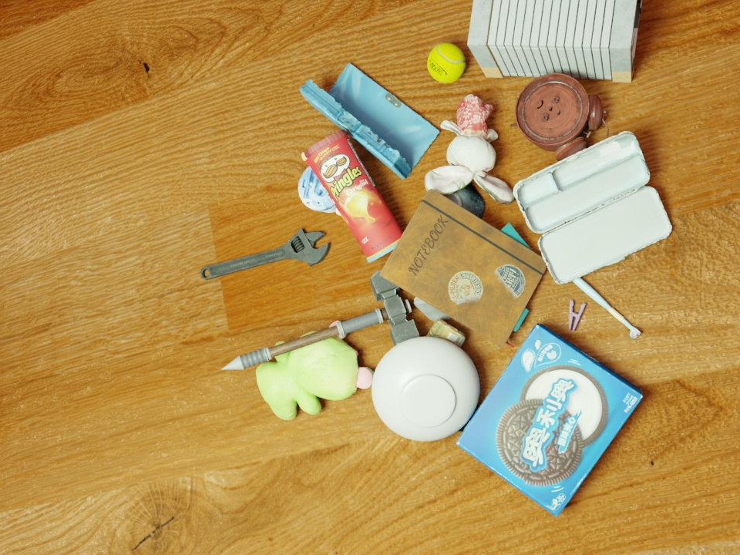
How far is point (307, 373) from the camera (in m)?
1.18
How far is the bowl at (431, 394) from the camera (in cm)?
112.8
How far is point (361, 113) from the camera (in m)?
1.20
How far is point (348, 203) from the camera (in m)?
1.16
